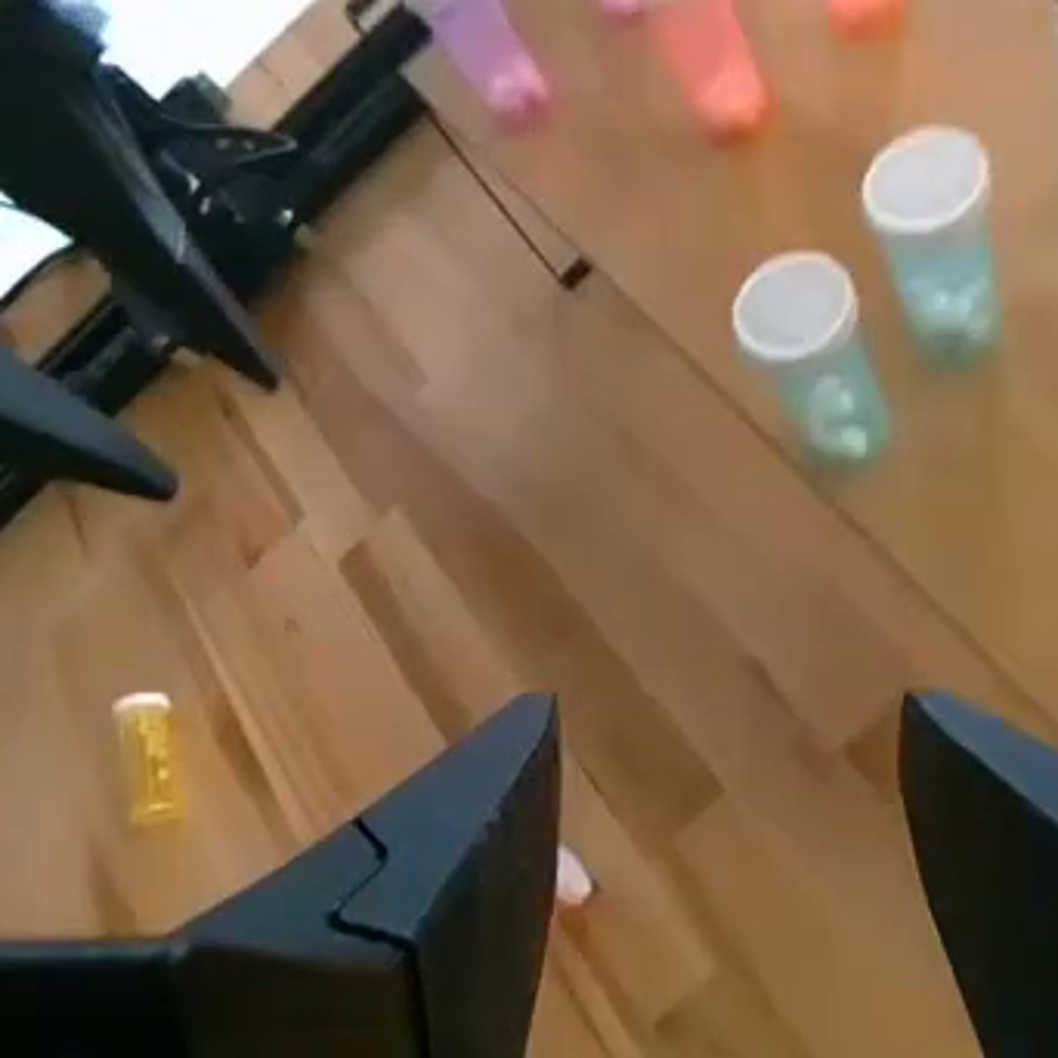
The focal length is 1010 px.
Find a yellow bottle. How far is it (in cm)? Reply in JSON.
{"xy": [146, 753], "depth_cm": 51.8}
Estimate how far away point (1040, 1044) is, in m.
0.08
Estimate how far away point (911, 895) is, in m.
0.36
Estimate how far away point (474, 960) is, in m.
0.07
